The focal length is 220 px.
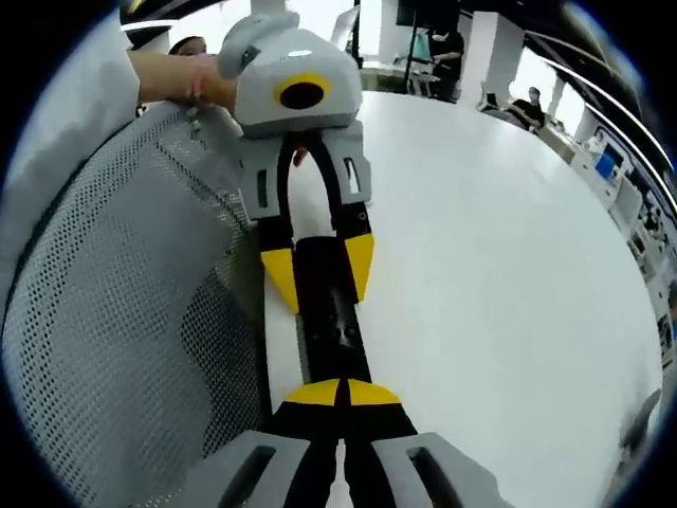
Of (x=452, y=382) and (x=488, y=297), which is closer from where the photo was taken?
(x=452, y=382)

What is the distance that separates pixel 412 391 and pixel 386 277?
92 millimetres

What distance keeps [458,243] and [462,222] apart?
37 millimetres

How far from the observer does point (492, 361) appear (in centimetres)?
13.8

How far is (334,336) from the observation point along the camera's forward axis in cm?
14.3

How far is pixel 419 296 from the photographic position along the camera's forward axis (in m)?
0.17

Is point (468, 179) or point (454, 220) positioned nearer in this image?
point (454, 220)

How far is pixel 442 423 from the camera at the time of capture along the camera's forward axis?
11.5 centimetres

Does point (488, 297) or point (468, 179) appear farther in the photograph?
point (468, 179)

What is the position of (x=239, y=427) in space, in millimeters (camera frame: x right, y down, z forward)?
(-72, 113, 118)

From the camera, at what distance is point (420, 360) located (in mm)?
144

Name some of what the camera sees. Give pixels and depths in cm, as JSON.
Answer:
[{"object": "remote control", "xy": [330, 318], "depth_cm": 15.1}]

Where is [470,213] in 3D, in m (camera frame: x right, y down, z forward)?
(0.159, -0.068, 0.232)

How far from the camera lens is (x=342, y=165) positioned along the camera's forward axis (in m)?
0.14

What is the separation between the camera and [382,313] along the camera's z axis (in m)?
0.16

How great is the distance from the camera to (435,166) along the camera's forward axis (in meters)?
0.29

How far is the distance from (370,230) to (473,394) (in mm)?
146

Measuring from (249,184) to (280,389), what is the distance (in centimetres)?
14.2
